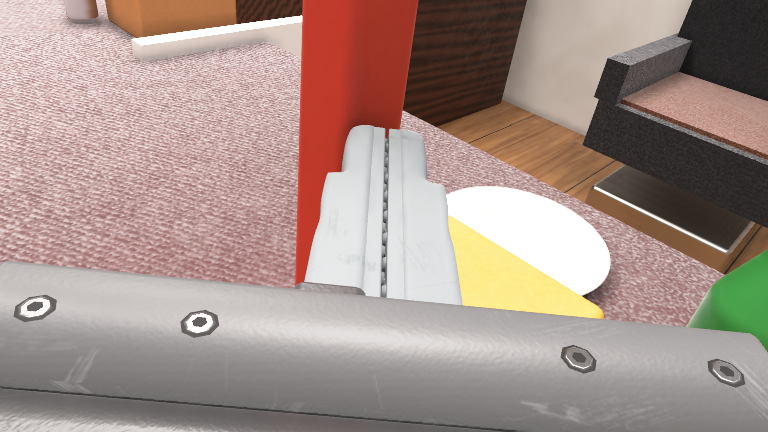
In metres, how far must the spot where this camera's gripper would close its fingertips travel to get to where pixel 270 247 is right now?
0.470

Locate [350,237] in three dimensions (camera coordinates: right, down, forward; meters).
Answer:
(-0.007, 0.004, 0.110)

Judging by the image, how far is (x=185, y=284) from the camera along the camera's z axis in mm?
76

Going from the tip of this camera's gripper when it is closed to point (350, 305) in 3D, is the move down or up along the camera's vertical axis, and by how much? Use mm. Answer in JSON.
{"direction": "down", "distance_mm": 30}

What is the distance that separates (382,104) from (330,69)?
0.019 m

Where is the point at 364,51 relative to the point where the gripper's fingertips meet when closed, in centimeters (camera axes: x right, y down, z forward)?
(-0.5, -2.7, -1.6)

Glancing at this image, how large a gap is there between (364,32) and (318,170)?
49 millimetres

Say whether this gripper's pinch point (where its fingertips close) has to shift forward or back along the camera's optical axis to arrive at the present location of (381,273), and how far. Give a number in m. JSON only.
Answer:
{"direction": "back", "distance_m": 0.058}

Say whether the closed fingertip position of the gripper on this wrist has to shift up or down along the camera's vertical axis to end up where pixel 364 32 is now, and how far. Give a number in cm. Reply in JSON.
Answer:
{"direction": "up", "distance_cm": 3.1}

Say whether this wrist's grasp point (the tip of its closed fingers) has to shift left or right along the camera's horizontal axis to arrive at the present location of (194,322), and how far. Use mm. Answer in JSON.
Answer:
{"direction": "left", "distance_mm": 24}

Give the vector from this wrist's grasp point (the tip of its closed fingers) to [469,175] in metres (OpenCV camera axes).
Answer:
(0.126, -0.042, 0.635)

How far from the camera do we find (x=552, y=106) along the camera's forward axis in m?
2.868

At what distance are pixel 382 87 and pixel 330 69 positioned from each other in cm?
1.6

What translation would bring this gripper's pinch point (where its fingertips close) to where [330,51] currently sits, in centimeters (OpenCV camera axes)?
(-1.5, -2.8, -1.2)

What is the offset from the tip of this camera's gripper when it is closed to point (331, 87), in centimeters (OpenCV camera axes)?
(-1.5, -1.9, -0.7)

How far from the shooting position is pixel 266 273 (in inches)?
22.68

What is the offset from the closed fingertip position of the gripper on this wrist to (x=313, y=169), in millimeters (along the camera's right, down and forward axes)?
(-23, 2, 14)

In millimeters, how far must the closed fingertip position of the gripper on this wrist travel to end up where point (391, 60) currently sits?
28

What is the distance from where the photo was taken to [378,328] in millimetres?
74

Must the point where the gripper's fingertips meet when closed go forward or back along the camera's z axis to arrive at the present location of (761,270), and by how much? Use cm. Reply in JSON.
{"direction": "forward", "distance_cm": 20.5}
